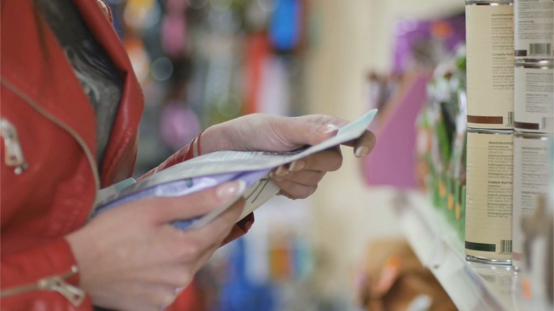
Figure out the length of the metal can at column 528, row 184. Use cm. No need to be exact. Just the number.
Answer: 11
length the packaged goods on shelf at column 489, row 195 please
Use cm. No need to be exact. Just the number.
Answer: 11
